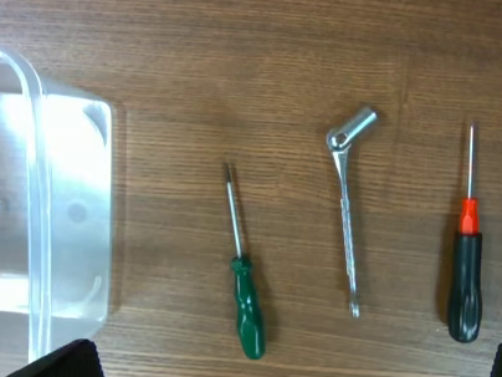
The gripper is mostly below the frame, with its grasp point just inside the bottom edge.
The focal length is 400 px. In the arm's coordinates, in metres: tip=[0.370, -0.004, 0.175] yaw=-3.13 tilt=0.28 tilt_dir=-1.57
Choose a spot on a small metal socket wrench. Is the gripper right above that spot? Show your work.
Small metal socket wrench: pixel (347, 228)
Where the gripper would land: (297, 223)
Error right in the picture ≈ 0.034 m
Error up in the picture ≈ -0.003 m
Picture right, in the arm's axes = (cos(yaw), sin(yaw)) = (cos(-3.13), sin(-3.13)) = (-1.000, -0.012)
Picture up, in the arm's axes = (-sin(yaw), cos(yaw)) = (0.012, -1.000)
Move = error right × picture right + error up × picture up = 0.034 × (-1.000, -0.012) + (-0.003) × (0.012, -1.000) = (-0.034, 0.003) m
New position = tip + move = (0.370, -0.004) + (-0.034, 0.003) = (0.336, -0.001) m
Length of the move = √((-0.034)² + 0.003²) = 0.034 m
Lined up (within 0.02 m)? 0.034 ≥ 0.02, so no
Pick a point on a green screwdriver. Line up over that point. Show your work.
Green screwdriver: pixel (245, 316)
Where the gripper would land: (297, 223)
Error right in the picture ≈ -0.035 m
Error up in the picture ≈ -0.065 m
Picture right, in the arm's axes = (cos(yaw), sin(yaw)) = (cos(-3.13), sin(-3.13)) = (-1.000, -0.012)
Picture up, in the arm's axes = (-sin(yaw), cos(yaw)) = (0.012, -1.000)
Move = error right × picture right + error up × picture up = -0.035 × (-1.000, -0.012) + (-0.065) × (0.012, -1.000) = (0.034, 0.065) m
New position = tip + move = (0.370, -0.004) + (0.034, 0.065) = (0.404, 0.061) m
Length of the move = √(0.034² + 0.065²) = 0.073 m
Lined up already (within 0.02 m)? 0.073 ≥ 0.02, so no
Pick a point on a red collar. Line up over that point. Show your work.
Red collar: pixel (469, 218)
Where the gripper would land: (297, 223)
Error right in the picture ≈ 0.113 m
Error up in the picture ≈ 0.007 m
Picture right, in the arm's axes = (cos(yaw), sin(yaw)) = (cos(-3.13), sin(-3.13)) = (-1.000, -0.012)
Picture up, in the arm's axes = (-sin(yaw), cos(yaw)) = (0.012, -1.000)
Move = error right × picture right + error up × picture up = 0.113 × (-1.000, -0.012) + 0.007 × (0.012, -1.000) = (-0.113, -0.008) m
New position = tip + move = (0.370, -0.004) + (-0.113, -0.008) = (0.257, -0.012) m
Length of the move = √((-0.113)² + (-0.008)²) = 0.113 m
Lined up already (within 0.02 m)? 0.113 ≥ 0.02, so no
